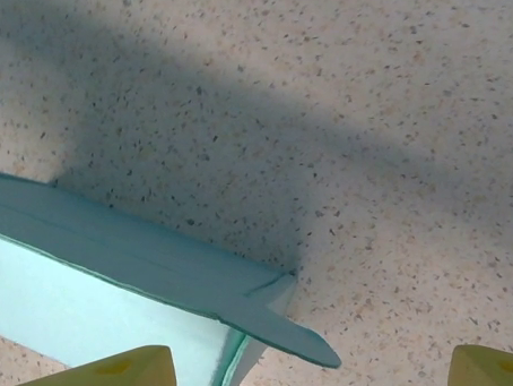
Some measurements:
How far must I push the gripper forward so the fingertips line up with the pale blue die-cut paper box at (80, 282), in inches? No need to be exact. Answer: Close to 2 inches.
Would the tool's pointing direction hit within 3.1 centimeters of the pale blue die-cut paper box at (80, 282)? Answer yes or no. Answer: No
